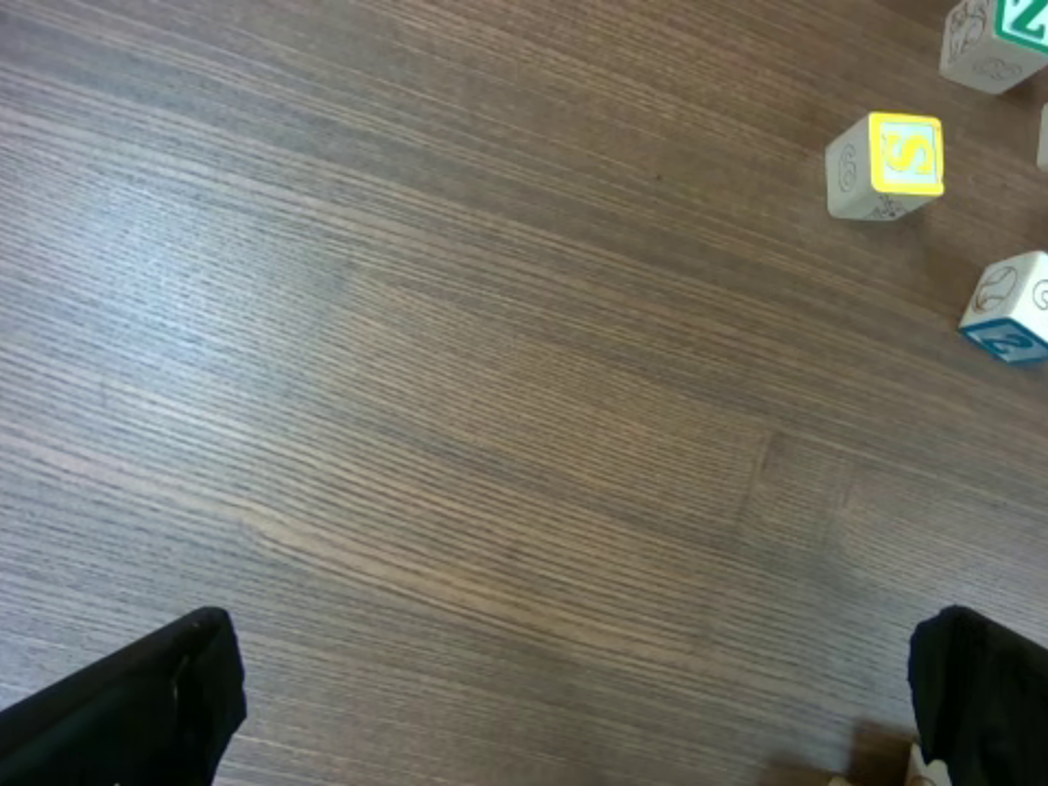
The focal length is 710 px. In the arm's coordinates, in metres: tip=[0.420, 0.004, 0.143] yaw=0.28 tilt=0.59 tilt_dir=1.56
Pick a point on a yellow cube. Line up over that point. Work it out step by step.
Yellow cube: pixel (887, 164)
Spot straight below the gripper: (505, 538)
Error right in the image ≈ 0.132 m
Error up in the image ≈ 0.134 m
Image right, in the arm's axes = (cos(yaw), sin(yaw)) = (cos(0.28), sin(0.28)) = (0.961, 0.276)
Image up, in the arm's axes = (-sin(yaw), cos(yaw)) = (-0.276, 0.961)
Move = error right × image right + error up × image up = 0.132 × (0.961, 0.276) + 0.134 × (-0.276, 0.961) = (0.090, 0.165) m
Target = tip + move = (0.420, 0.004) + (0.090, 0.165) = (0.510, 0.169) m
Distance to move = √(0.090² + 0.165²) = 0.188 m
Lined up before moving (within 0.02 m)? 0.188 ≥ 0.02, so no
